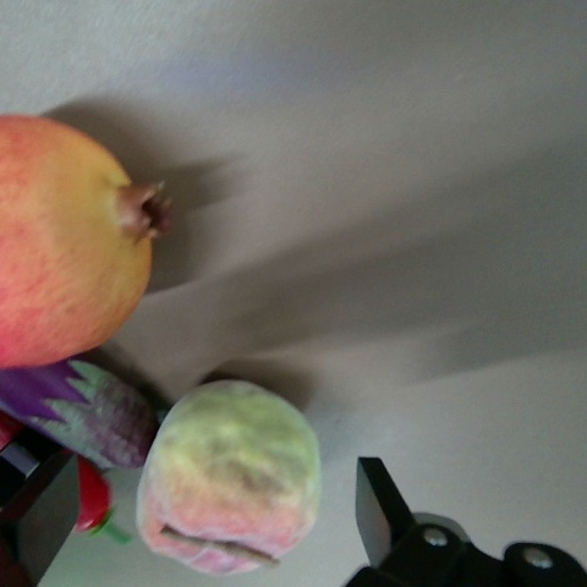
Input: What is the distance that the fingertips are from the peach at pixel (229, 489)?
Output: 0.4 inches.
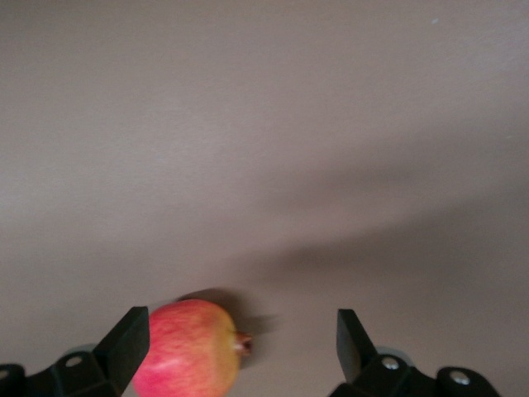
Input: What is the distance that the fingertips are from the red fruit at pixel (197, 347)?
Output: 2.7 inches.
